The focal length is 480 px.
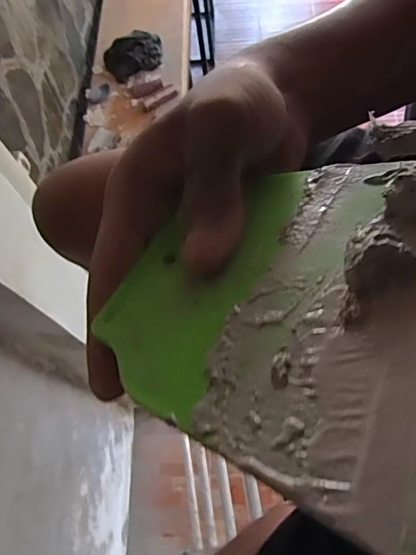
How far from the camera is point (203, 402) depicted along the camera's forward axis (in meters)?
0.125

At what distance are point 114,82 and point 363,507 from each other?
157.2cm

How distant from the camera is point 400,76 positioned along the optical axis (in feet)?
0.888

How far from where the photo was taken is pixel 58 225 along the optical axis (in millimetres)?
500

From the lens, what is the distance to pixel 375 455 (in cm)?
10.2

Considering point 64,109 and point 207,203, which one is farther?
point 64,109

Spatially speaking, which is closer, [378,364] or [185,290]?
[378,364]

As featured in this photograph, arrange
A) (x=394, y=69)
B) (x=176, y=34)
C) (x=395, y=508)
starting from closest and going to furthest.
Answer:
(x=395, y=508), (x=394, y=69), (x=176, y=34)

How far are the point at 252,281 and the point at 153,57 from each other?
59.50 inches

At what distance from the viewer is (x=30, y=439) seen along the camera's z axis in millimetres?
1243

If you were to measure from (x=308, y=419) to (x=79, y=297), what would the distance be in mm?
961

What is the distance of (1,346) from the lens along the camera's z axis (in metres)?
1.091

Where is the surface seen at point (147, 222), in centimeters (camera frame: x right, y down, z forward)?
(-2.3, -2.3, 18.4)

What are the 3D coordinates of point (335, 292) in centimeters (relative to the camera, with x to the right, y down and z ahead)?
(3.7, 0.3, 13.6)

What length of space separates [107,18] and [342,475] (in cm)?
180.7

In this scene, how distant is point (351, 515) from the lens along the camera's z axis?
97mm

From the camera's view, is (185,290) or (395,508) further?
(185,290)

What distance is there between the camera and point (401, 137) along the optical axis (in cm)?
15.6

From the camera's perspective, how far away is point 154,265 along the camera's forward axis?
17.2 cm

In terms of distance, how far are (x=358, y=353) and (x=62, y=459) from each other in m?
1.492

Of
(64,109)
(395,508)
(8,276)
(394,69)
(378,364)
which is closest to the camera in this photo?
(395,508)

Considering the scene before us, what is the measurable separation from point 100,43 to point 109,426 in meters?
1.417

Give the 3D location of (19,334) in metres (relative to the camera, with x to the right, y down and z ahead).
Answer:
(-0.423, 0.119, 1.119)
